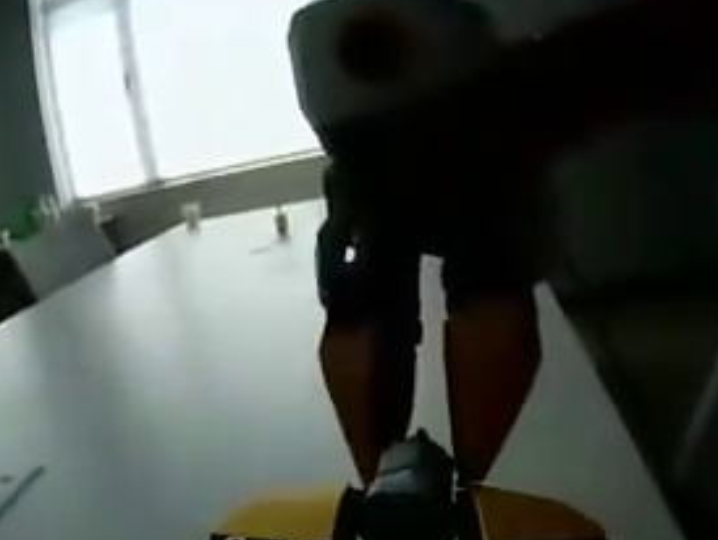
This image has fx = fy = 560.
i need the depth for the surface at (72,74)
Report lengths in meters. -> 2.678 m
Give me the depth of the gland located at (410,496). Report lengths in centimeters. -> 10.9 cm
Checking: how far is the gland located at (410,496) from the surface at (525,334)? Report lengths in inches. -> 2.4 in
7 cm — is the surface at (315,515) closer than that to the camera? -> nope
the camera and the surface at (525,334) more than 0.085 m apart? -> yep
